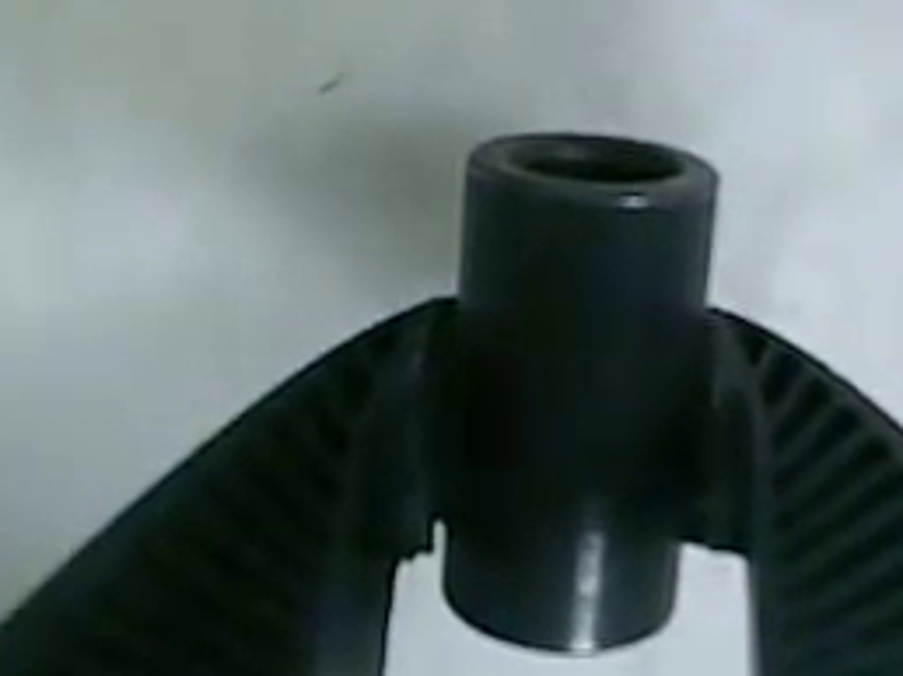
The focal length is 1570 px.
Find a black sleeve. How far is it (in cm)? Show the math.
Pixel: (579, 218)
Opposite edges: (561, 649), (600, 139)
Size in the image = √((600 - 561)² + (649 - 139)²) = 511 px
Actual size ≈ 4.0 cm
Depth = focal length · actual size / size in the image = 1570 · 4.0 / 511 = 12.3 cm
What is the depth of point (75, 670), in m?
0.090
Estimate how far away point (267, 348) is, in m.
0.146
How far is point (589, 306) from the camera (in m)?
0.117
